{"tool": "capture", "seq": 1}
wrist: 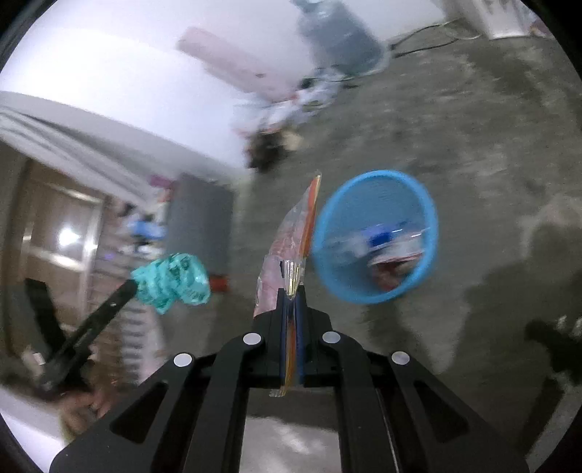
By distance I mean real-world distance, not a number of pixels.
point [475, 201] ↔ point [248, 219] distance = 100.8 centimetres
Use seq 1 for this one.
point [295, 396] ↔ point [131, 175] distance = 150.4 centimetres
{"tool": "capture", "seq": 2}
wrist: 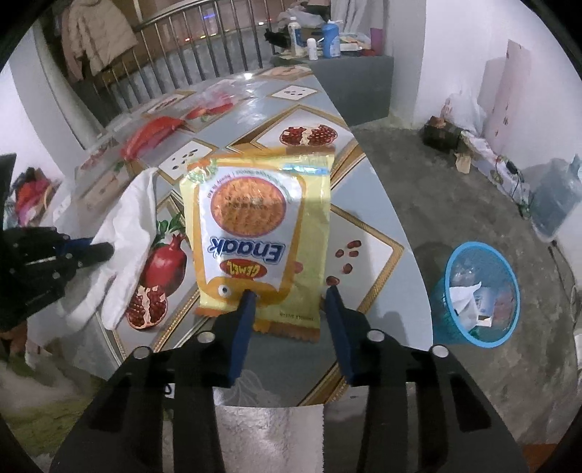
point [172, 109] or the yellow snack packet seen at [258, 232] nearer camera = the yellow snack packet seen at [258, 232]
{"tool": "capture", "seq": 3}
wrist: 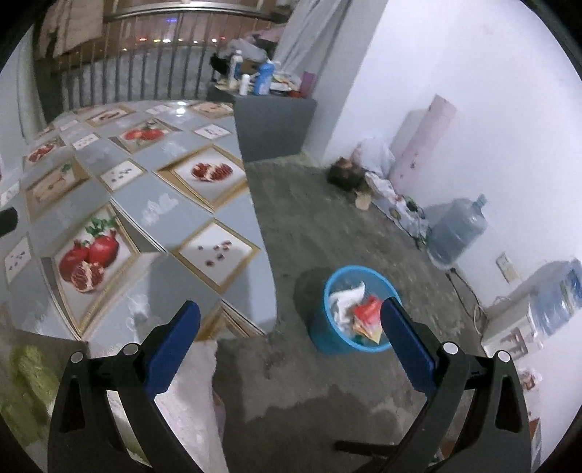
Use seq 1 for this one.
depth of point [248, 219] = 115.3 centimetres
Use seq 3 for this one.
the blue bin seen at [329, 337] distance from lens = 54.0 centimetres
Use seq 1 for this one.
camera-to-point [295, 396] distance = 59.4 centimetres
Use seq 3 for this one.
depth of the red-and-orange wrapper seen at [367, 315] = 51.2 centimetres
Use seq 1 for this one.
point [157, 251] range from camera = 96.2 centimetres
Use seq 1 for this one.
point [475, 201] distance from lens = 38.0 centimetres
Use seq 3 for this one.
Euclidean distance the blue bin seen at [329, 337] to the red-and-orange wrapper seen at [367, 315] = 11.5 centimetres
